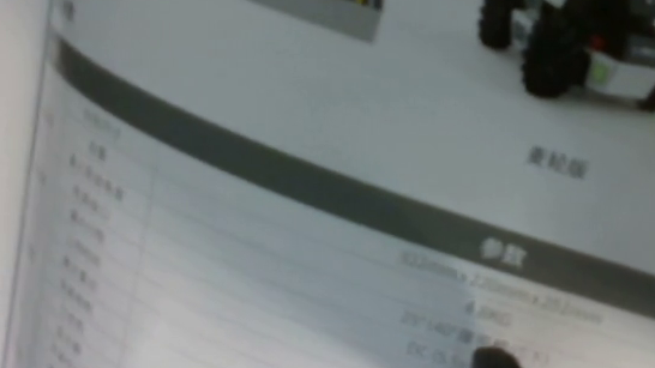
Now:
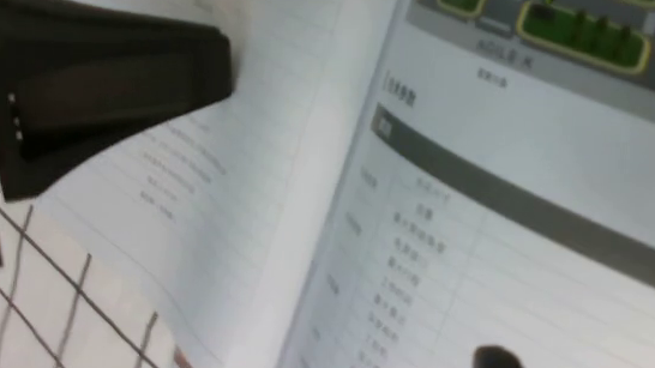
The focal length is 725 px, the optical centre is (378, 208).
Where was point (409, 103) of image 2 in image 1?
[69, 17]
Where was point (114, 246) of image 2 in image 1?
out of view
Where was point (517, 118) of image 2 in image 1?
[174, 27]
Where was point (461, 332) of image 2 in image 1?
[153, 292]
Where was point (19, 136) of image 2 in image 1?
out of view
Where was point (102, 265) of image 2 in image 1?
out of view
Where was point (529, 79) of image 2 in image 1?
out of view
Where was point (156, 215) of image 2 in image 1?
out of view
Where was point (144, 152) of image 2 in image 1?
out of view
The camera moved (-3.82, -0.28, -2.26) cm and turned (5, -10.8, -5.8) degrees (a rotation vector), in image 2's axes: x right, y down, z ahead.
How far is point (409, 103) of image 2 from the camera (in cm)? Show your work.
In image 1: (69, 17)
Lens distortion: small
Without the rotation = (69, 17) rotated by (-5, 10.8, 5.8) degrees = (240, 71)
Disparity in x = 240 - 409 = -169 px
Pixels from centre = 240 - 378 = -138 px
Depth = (focal length × move right - pixels from centre × move ahead) / disparity = (725 × (-3.82) - (-138) × (-2.26)) / (-169) = (-2769.5 - 311.88) / (-169) = -3081.38 / (-169) = 18.2 cm
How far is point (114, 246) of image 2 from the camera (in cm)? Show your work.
In image 1: out of view, so can't triangulate
Depth ≈ 28.3 cm
